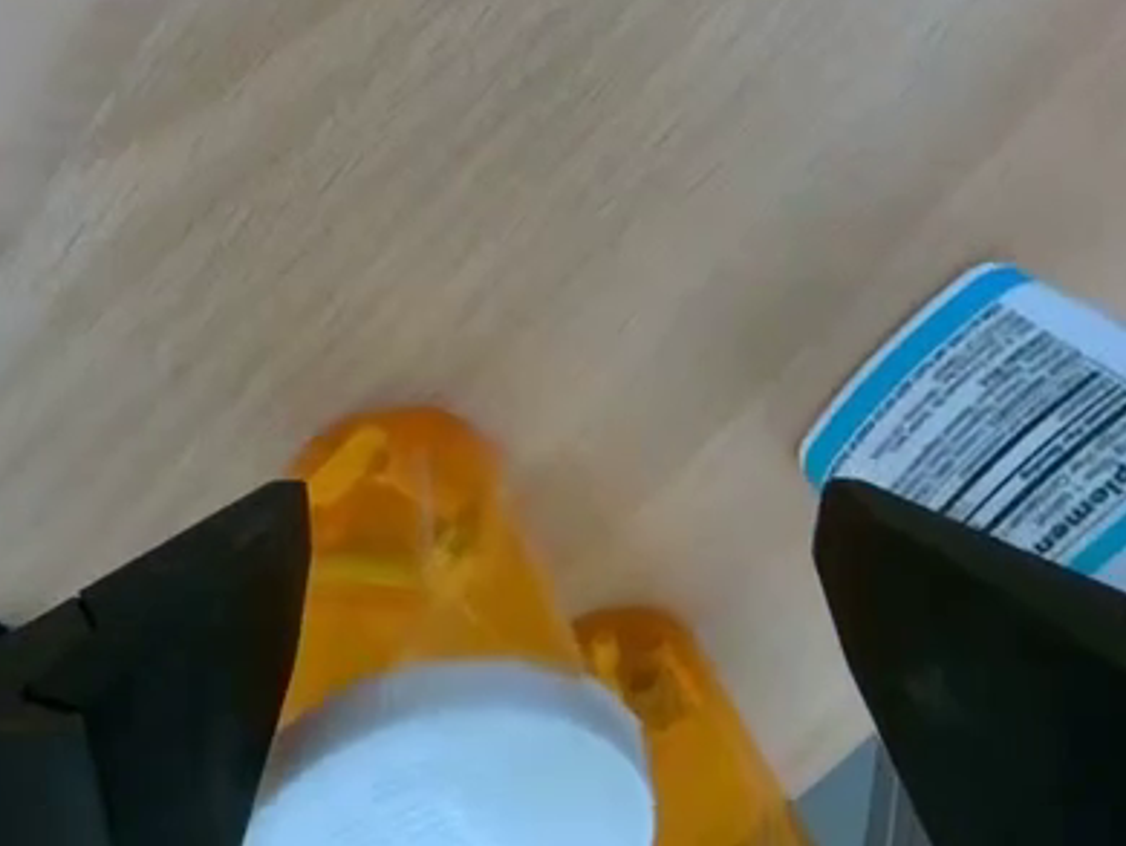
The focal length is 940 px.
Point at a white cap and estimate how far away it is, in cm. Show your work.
Pixel: (466, 769)
Edges: (269, 768), (645, 768)
Size in the image = 645 − 269 = 376 px
Physical size ≈ 3.7 cm
Distance from the camera = focal length × physical size ÷ size in the image = 940 × 3.7 ÷ 376 = 9.2 cm
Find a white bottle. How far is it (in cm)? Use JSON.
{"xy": [1023, 417], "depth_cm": 12.8}
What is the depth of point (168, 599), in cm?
7.3
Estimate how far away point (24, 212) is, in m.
0.17
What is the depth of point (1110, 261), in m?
0.16
